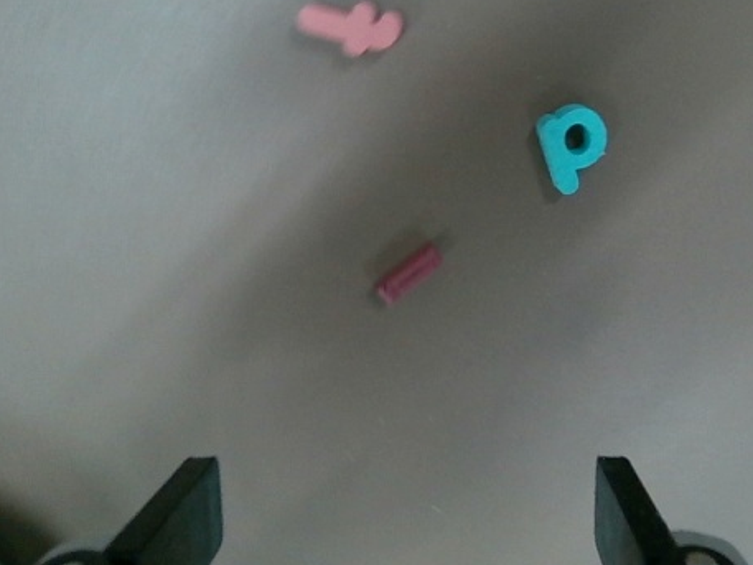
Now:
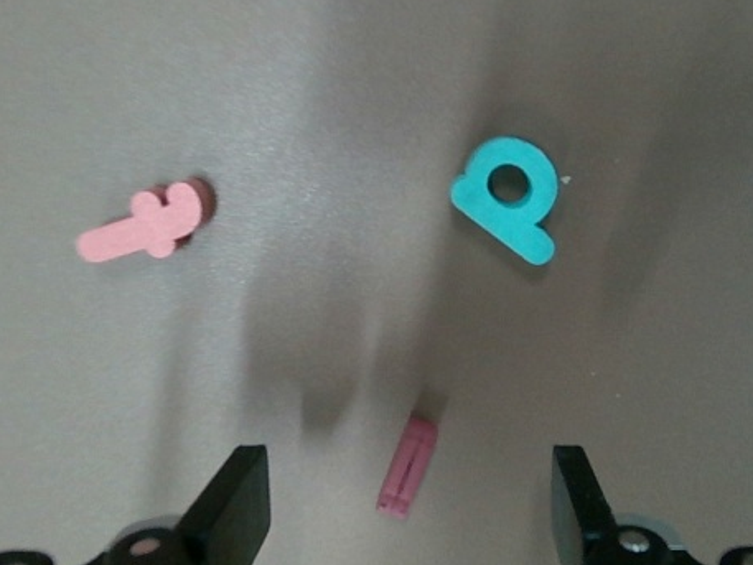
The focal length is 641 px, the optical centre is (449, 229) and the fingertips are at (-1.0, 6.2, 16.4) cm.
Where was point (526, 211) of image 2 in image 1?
[576, 159]
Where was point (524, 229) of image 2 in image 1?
[568, 169]
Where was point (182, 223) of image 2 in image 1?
[376, 40]
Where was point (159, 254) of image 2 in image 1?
[348, 52]
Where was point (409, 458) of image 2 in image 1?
[418, 268]
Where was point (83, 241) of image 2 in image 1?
[306, 9]
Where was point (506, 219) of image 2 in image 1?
[562, 158]
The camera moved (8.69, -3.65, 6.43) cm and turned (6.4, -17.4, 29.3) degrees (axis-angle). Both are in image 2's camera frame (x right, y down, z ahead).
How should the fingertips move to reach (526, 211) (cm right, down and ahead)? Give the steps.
In image 1: (576, 159)
Lens distortion: small
Corrected for the turn = (576, 159) rotated by (-6.4, 17.4, -29.3) degrees = (747, 115)
Disparity in x = 747 - 526 = 221 px
Pixels from centre = 747 - 449 = 298 px
Depth = (focal length × move right - pixels from centre × move ahead) / disparity = (641 × 8.69 - 298 × 6.43) / 221 = (5570.29 - 1916.14) / 221 = 3654.15 / 221 = 16.5 cm
Right of the camera = (x - centre x) × depth / focal length = (526 - 449) × 16.5 / 641 = 2.0 cm
Down from the camera = (y - centre y) × depth / focal length = (211 - 229) × 16.5 / 641 = -0.5 cm
Offset = (right, down, depth) - fingertips = (2.0, -0.5, 16.5) - (-1.0, 6.2, 16.4) = (3.0, -6.7, 0.1) cm
Would the fingertips close on that exact spot? no
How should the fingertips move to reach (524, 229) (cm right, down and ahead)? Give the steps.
In image 1: (568, 169)
Lens distortion: small
Corrected for the turn = (568, 169) rotated by (-6.4, 17.4, -29.3) degrees = (745, 129)
Disparity in x = 745 - 524 = 221 px
Pixels from centre = 745 - 449 = 296 px
Depth = (focal length × move right - pixels from centre × move ahead) / disparity = (641 × 8.69 - 296 × 6.43) / 221 = (5570.29 - 1903.28) / 221 = 3667.01 / 221 = 16.6 cm
Right of the camera = (x - centre x) × depth / focal length = (524 - 449) × 16.6 / 641 = 1.9 cm
Down from the camera = (y - centre y) × depth / focal length = (229 - 229) × 16.6 / 641 = 0.0 cm
Offset = (right, down, depth) - fingertips = (1.9, 0.0, 16.6) - (-1.0, 6.2, 16.4) = (2.9, -6.2, 0.2) cm
Would the fingertips close on that exact spot? no
